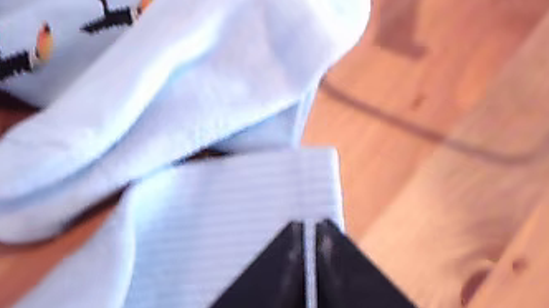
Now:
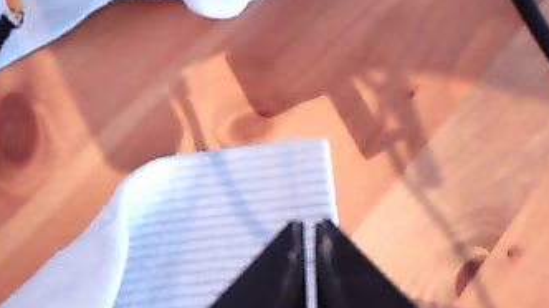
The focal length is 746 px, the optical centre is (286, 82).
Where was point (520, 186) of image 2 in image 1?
[525, 199]
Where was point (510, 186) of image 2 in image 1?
[515, 199]
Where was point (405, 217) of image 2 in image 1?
[409, 230]
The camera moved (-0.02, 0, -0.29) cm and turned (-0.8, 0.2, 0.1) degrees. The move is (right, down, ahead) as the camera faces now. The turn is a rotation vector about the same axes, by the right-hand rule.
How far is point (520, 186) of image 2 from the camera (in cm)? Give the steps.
Match in image 1: (525, 199)
Lens distortion: small
Without the rotation = (525, 199) rotated by (0.8, -0.2, -0.1) degrees = (522, 188)
Parallax in x = 522 - 520 = 2 px, too small to triangulate
Depth ≈ 29.3 cm
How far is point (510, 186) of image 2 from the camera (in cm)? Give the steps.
Match in image 1: (515, 199)
Lens distortion: small
Without the rotation = (515, 199) rotated by (0.8, -0.2, -0.1) degrees = (512, 188)
Parallax in x = 512 - 510 = 2 px, too small to triangulate
Depth ≈ 29.3 cm
